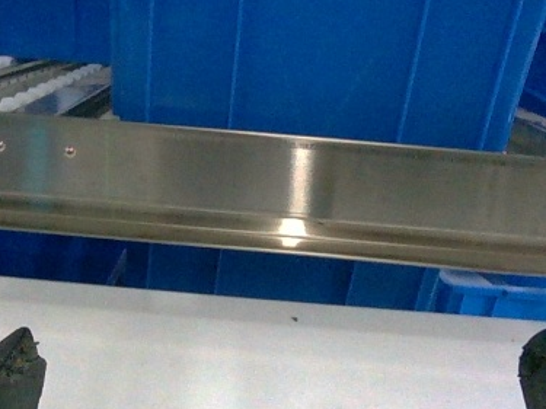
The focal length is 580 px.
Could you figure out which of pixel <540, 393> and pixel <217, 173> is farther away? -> Pixel <217, 173>
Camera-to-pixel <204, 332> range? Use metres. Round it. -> Roughly 0.50 m
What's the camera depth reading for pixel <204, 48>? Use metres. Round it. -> Roughly 0.44 m
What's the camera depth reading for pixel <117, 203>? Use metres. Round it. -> Roughly 0.46 m
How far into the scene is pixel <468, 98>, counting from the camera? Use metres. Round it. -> Roughly 0.47 m
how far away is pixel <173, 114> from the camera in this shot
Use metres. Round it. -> Roughly 0.46 m
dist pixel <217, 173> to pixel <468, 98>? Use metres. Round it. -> Roughly 0.20 m
